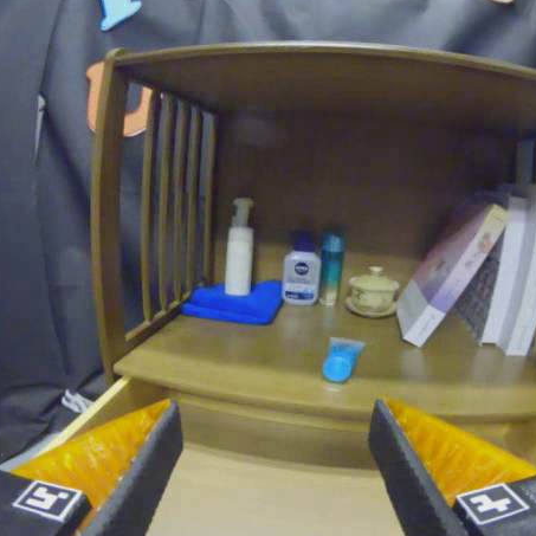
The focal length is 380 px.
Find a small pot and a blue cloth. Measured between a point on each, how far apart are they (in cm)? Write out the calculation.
Small pot: pixel (373, 289), depth ≈ 58.0 cm
Blue cloth: pixel (252, 309), depth ≈ 55.8 cm
Gap across the image ≈ 18.7 cm
Depth gap = 58.0 − 55.8 = 2.2 cm
Total distance = √(gap across the image² + depth gap²) = √(18.7² + 2.2²) = 18.8 cm
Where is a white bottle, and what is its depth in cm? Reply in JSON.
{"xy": [241, 236], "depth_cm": 63.5}
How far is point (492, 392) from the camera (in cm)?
35.8
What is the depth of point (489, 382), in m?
0.381
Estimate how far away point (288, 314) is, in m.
0.599
